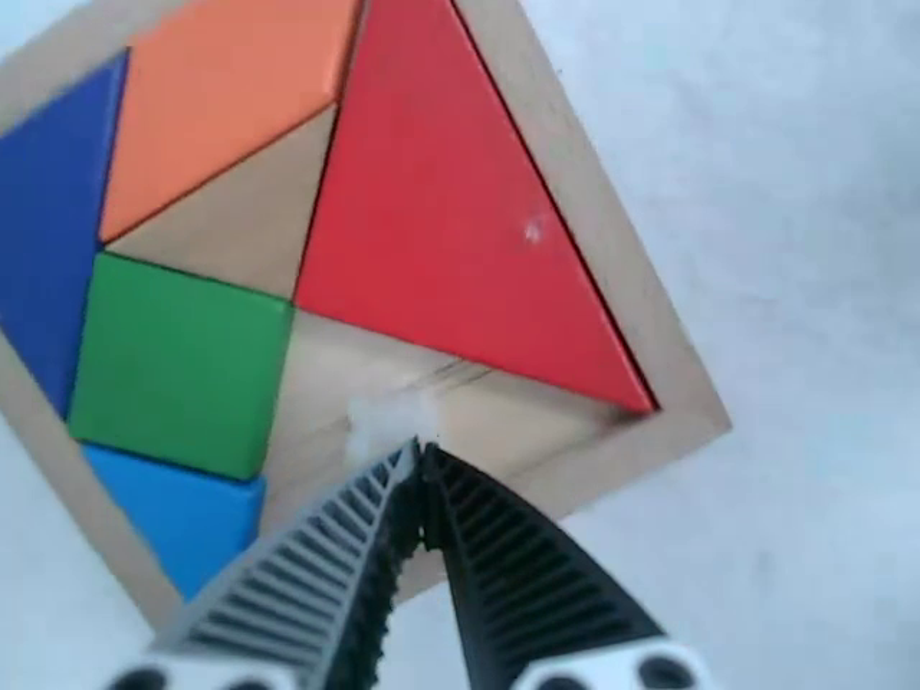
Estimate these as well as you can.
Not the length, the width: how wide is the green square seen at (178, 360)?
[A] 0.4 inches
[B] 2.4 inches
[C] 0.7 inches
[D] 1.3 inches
D

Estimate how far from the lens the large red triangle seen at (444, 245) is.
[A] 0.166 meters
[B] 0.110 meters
B

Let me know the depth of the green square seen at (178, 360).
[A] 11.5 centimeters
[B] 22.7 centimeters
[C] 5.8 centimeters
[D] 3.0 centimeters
A

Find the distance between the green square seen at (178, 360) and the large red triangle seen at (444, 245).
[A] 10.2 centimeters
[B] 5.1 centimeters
B

